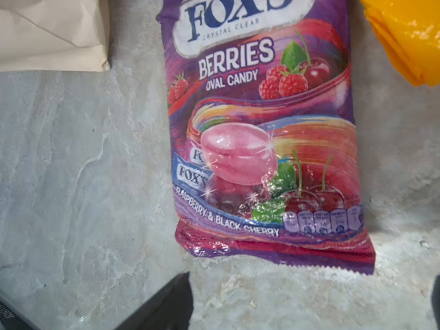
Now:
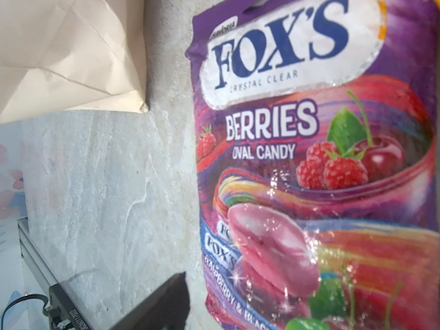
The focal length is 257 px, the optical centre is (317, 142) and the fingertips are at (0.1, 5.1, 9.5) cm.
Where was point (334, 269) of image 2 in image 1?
[287, 154]
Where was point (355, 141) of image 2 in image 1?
[300, 62]
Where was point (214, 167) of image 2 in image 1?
[187, 105]
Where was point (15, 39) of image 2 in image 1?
out of view
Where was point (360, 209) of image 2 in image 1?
[304, 108]
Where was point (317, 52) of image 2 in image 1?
[273, 5]
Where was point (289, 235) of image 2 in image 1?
[253, 138]
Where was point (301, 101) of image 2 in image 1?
[261, 39]
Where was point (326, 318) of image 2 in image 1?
[282, 195]
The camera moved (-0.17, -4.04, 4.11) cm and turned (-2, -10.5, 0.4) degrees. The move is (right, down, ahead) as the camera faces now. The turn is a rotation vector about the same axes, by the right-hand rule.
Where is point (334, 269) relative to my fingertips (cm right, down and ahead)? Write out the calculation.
In image 1: (287, 154)
Lens distortion: small
With the camera's turn undone = (287, 154) rotated by (2, 10.5, -0.4) degrees = (334, 145)
Disparity in y = 145 - 269 = -124 px
Pixels from centre = 145 - 142 = 3 px
Depth = (focal length × move down - pixels from centre × move ahead) / disparity = (257 × (-4.04) - 3 × 4.11) / (-124) = (-1038.28 - 12.33) / (-124) = -1050.61 / (-124) = 8.5 cm
Right of the camera ≈ 0.6 cm
Down from the camera ≈ 3.9 cm
From the fingertips = (right, down, depth) - fingertips = (0.6, 3.9, 8.5) - (0.1, 5.1, 9.5) = (0.5, -1.2, -1.0) cm
Would closing now pinch that exact spot? maybe
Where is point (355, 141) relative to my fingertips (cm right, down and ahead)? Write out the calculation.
In image 1: (300, 62)
Lens distortion: small, but non-square pixels can throw off triangulation
Estimated depth ≈ 7.9 cm
Right of the camera = (x - centre x) × depth / focal length = (355 - 317) × 7.9 / 257 = 1.2 cm
Down from the camera = (y - centre y) × depth / focal length = (141 - 142) × 7.9 / 257 = 0.0 cm
From the fingertips = (right, down, depth) - fingertips = (1.2, 0.0, 7.9) - (0.1, 5.1, 9.5) = (1.1, -5.1, -1.6) cm
Would closing now pinch that exact spot? no
